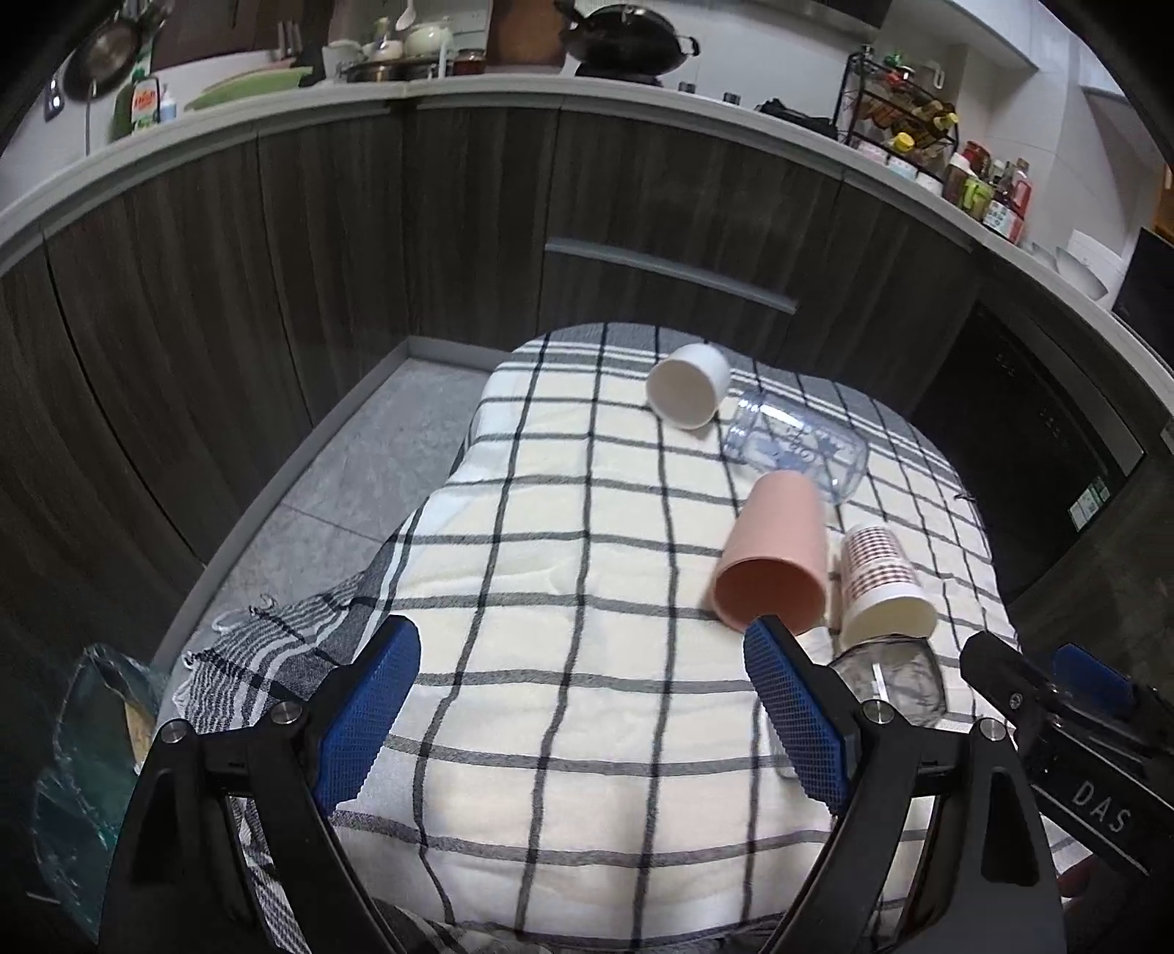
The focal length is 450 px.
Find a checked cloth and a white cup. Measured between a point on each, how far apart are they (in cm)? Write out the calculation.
Checked cloth: at (580, 780), depth ≈ 19.9 cm
White cup: at (687, 389), depth ≈ 37.4 cm
Gap across the image ≈ 25.6 cm
Depth gap = 37.4 - 19.9 = 17.5 cm
Total distance = √(gap across the image² + depth gap²) = √(25.6² + 17.5²) = 31.0 cm
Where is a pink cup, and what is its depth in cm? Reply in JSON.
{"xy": [789, 571], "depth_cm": 24.4}
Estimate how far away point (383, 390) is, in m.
1.123
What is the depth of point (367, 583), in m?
0.258
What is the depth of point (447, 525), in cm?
29.6
